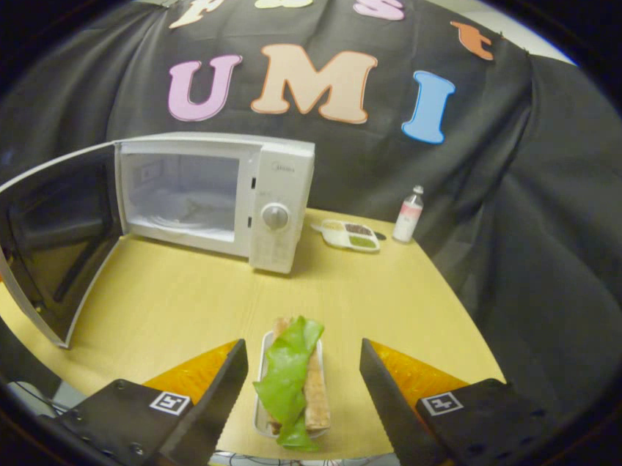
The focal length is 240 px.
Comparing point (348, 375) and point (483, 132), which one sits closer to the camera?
point (348, 375)

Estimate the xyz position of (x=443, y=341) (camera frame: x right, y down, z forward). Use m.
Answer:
(0.242, 0.218, 0.332)

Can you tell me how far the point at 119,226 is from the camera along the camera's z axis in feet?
1.300

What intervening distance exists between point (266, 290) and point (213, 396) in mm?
329

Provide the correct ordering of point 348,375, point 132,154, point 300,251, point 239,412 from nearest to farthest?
point 239,412 < point 348,375 < point 132,154 < point 300,251

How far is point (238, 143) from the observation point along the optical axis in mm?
346

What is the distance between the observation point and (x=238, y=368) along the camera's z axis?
11.0 centimetres

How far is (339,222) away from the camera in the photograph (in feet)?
2.256

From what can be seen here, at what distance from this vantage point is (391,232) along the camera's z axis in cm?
73.1

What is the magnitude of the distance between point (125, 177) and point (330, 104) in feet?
1.980

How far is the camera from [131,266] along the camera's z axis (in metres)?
0.360

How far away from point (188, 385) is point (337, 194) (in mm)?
740

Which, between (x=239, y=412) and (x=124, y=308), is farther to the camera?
(x=124, y=308)

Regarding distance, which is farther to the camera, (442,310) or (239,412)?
(442,310)

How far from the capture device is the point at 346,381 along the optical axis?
0.249 meters

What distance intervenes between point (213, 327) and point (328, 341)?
17.3cm

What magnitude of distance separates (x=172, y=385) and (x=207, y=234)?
0.414 m

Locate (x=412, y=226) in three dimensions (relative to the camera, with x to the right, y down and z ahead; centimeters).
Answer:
(29.8, -2.4, 64.1)

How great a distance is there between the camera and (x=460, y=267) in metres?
0.840

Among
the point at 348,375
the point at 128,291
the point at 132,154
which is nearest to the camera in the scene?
the point at 348,375

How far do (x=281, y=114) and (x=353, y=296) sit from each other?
2.044 feet

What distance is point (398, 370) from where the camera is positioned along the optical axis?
0.314 ft

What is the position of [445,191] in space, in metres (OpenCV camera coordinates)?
(0.486, -0.177, 0.737)
